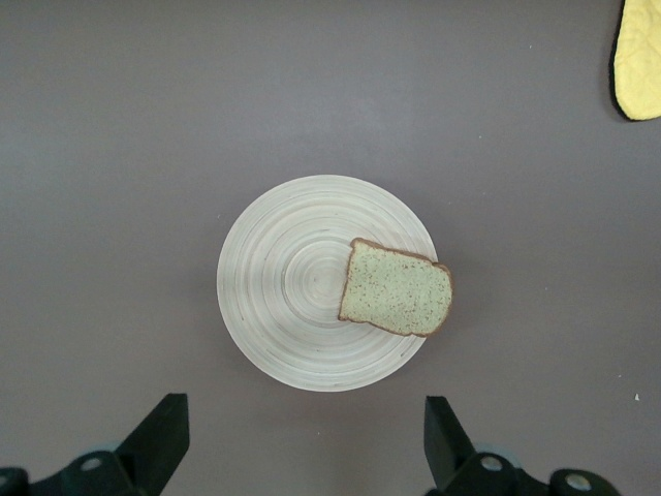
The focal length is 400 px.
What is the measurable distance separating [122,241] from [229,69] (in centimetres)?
27.9

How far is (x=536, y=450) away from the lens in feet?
1.993

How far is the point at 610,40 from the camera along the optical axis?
1.670 feet

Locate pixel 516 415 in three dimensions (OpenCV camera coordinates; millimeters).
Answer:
(276, 246, 599)

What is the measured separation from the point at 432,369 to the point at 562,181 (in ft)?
1.050

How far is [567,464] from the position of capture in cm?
61.1

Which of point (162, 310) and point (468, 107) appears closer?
point (468, 107)

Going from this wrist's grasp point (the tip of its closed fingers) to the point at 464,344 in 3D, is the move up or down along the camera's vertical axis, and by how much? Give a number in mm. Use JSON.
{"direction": "down", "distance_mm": 72}

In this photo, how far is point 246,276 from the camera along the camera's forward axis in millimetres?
548

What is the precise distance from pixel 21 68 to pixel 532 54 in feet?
2.194

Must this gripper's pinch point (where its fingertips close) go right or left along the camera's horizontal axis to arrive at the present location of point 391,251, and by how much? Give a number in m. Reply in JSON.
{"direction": "right", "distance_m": 0.086}

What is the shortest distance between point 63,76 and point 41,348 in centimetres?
38.8

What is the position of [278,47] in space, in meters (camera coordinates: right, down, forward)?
(-0.072, -0.266, 0.515)

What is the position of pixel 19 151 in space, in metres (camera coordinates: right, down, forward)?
(-0.430, -0.138, 0.542)

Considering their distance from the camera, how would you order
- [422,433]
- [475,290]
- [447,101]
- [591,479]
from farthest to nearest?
[422,433]
[475,290]
[447,101]
[591,479]

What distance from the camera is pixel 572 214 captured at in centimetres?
54.8

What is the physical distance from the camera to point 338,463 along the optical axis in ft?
2.023

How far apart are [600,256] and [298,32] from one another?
511 mm

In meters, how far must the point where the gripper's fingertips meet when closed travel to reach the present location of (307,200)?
0.385

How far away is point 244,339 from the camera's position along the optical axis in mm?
556

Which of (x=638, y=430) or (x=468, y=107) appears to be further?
(x=638, y=430)

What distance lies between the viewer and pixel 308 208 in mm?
531

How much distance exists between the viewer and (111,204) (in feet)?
1.813

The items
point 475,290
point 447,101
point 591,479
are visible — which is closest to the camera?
point 591,479

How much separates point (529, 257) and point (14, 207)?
0.723 metres

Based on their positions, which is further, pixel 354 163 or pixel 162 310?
pixel 162 310

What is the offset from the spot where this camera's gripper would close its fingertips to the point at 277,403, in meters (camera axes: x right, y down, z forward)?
(-0.075, 0.166, 0.438)
